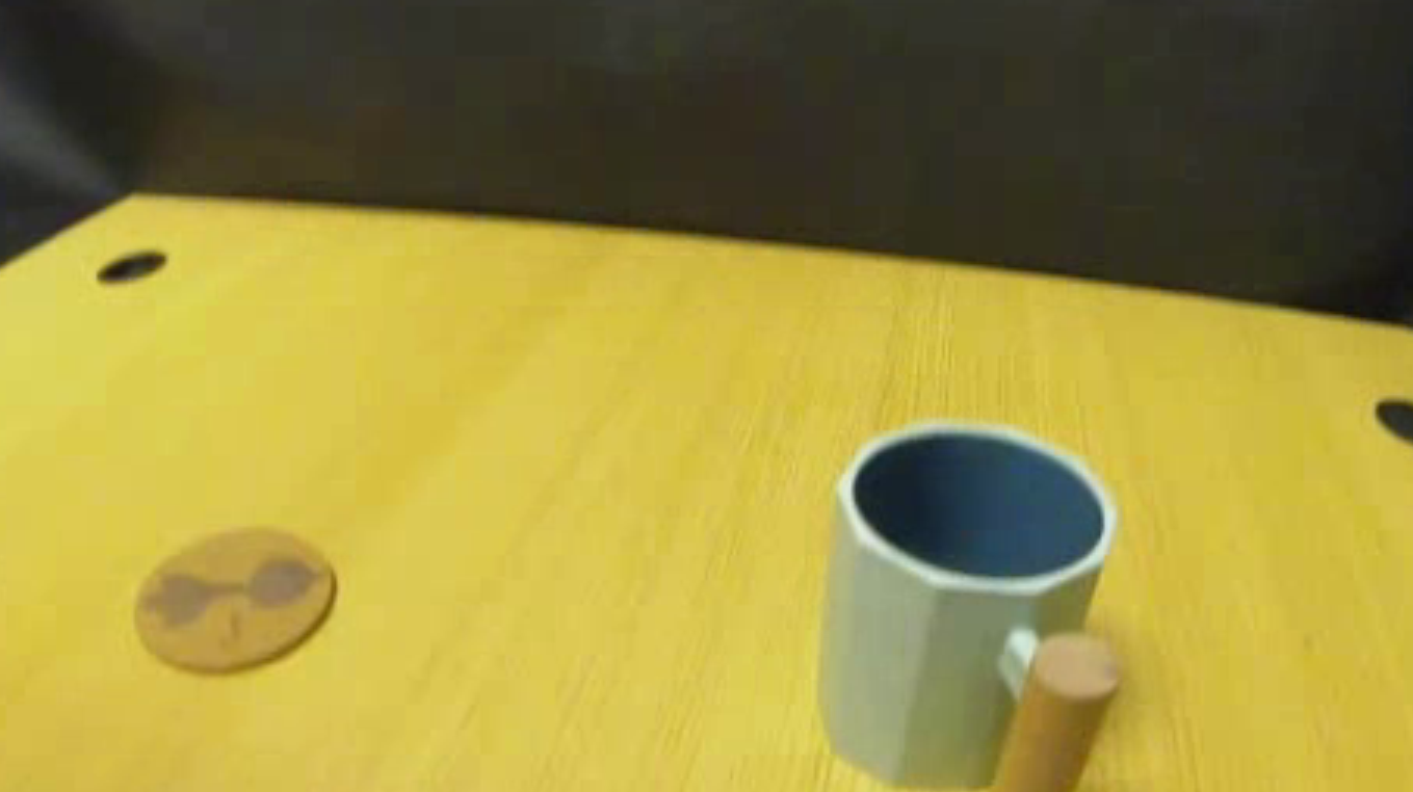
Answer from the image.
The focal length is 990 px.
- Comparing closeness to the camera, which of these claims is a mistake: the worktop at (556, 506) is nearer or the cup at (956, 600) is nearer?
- The worktop is nearer
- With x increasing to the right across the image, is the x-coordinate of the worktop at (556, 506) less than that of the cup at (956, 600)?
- Yes
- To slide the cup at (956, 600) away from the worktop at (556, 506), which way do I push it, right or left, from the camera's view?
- Right
